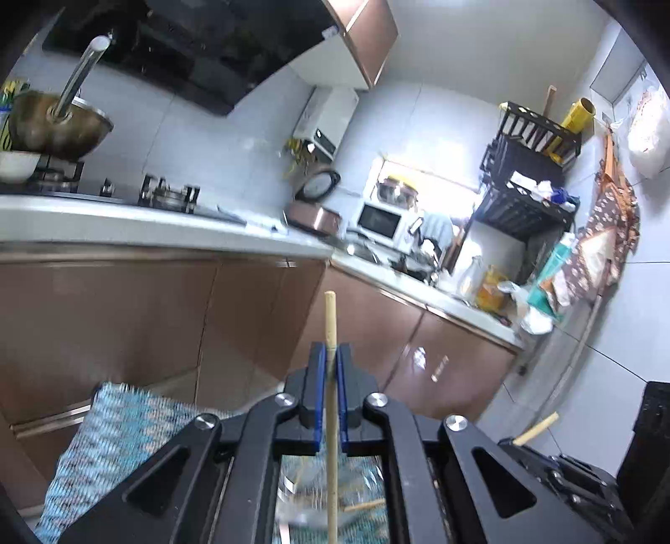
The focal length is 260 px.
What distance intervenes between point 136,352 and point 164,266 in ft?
0.652

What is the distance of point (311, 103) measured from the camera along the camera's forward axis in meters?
1.237

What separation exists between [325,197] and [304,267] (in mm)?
913

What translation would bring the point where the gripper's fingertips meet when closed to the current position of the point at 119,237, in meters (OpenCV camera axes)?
(-0.333, -0.105, 0.167)

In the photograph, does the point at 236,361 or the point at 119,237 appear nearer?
the point at 119,237

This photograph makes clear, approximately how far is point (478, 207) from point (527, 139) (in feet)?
1.522

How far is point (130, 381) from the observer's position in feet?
1.317

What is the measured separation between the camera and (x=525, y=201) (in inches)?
29.53

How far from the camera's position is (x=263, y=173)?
1.283 m

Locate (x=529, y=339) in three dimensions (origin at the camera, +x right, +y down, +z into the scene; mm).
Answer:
(747, 216, 743)

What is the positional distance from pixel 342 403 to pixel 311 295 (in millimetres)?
1022

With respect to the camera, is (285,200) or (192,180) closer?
(192,180)

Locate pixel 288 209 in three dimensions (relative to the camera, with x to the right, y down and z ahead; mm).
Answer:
(-259, -441, 1500)

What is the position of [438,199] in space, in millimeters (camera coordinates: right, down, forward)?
(687, -532, 1501)

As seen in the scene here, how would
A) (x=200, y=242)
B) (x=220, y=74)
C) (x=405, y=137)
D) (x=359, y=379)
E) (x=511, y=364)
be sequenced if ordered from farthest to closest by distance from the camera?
(x=405, y=137)
(x=511, y=364)
(x=220, y=74)
(x=200, y=242)
(x=359, y=379)

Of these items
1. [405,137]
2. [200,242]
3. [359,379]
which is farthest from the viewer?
[405,137]

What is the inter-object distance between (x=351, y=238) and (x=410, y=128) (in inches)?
38.72

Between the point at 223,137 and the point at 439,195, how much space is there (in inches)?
51.28

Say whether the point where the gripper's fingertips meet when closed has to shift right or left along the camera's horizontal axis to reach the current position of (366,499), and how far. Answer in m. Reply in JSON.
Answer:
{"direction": "right", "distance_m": 0.065}

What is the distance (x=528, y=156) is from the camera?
31.66 inches

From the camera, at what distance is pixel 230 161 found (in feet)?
3.462

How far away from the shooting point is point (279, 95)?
107.8cm

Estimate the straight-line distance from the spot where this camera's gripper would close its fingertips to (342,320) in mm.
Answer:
968

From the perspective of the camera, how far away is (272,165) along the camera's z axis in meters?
1.311

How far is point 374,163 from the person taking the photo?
1574 millimetres

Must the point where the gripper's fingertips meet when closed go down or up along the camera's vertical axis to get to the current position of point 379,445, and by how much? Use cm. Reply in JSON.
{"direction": "down", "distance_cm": 1.7}

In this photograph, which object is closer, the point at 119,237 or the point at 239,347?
the point at 119,237
